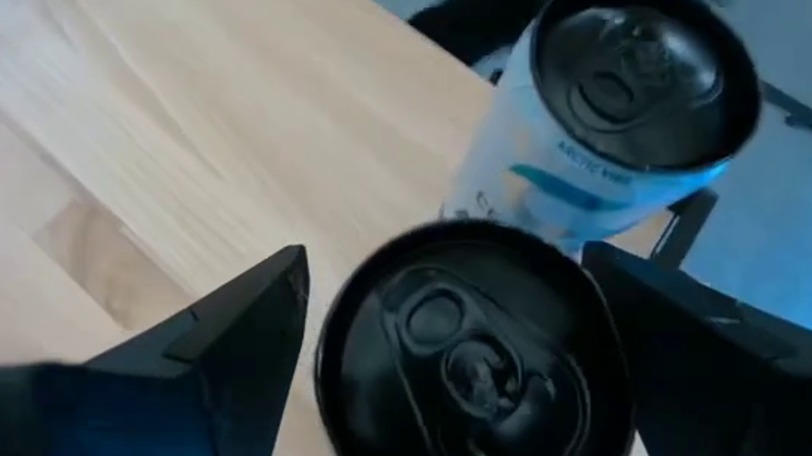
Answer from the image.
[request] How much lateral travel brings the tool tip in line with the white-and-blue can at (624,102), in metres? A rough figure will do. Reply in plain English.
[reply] The left/right gap between the gripper fingers and the white-and-blue can at (624,102) measures 0.04 metres to the right.
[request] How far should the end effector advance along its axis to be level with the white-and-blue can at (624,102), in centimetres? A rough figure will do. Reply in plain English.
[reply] The white-and-blue can at (624,102) lies ahead of the gripper tips, along the gripper axis, by 1 centimetre.
